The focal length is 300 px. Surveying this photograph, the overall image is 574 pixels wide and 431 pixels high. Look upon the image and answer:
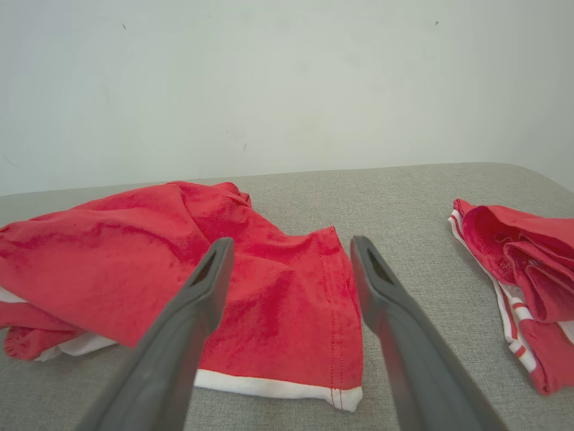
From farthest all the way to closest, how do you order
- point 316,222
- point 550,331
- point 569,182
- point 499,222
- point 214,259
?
point 569,182 > point 316,222 > point 499,222 > point 550,331 > point 214,259

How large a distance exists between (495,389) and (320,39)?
58.6 centimetres

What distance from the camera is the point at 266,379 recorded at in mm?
179

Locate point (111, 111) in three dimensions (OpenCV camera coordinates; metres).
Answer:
(-0.371, -0.219, 0.644)

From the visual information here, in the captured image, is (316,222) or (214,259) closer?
(214,259)

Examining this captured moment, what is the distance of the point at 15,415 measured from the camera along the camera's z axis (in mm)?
181

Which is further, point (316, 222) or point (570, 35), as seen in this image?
point (570, 35)

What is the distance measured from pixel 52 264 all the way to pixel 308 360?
193 mm

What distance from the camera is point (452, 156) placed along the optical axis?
0.631 m

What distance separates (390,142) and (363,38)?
0.203 metres

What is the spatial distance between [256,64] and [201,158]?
231mm

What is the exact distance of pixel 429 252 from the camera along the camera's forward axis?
0.852 feet

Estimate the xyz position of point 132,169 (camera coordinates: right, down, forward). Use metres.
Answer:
(-0.361, -0.106, 0.704)

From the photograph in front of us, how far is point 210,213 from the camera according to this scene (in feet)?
0.817

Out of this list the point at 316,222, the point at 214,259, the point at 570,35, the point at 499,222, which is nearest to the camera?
the point at 214,259

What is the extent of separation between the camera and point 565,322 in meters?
0.171

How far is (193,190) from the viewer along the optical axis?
0.871ft

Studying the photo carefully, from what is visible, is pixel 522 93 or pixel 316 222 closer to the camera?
pixel 316 222

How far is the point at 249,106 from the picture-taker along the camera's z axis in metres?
0.619

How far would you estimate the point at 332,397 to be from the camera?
0.164 meters

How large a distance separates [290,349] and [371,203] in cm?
21.3

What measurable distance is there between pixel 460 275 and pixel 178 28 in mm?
619

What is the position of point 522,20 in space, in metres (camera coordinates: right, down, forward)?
(0.422, -0.351, 0.506)
